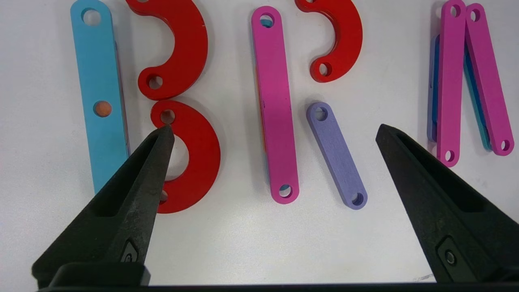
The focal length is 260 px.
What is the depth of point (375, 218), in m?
0.211
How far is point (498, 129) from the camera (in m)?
0.222
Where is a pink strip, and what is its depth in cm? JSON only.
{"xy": [276, 105], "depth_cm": 17.7}
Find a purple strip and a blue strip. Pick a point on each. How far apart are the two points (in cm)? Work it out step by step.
Purple strip: at (336, 156), depth ≈ 19.1 cm
Blue strip: at (99, 97), depth ≈ 14.8 cm
Offset across the image ≈ 15.2 cm
Depth offset = 19.1 - 14.8 = 4.3 cm
Distance = √(offset across the image² + depth offset²) = √(15.2² + 4.3²) = 15.8 cm
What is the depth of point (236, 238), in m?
0.185
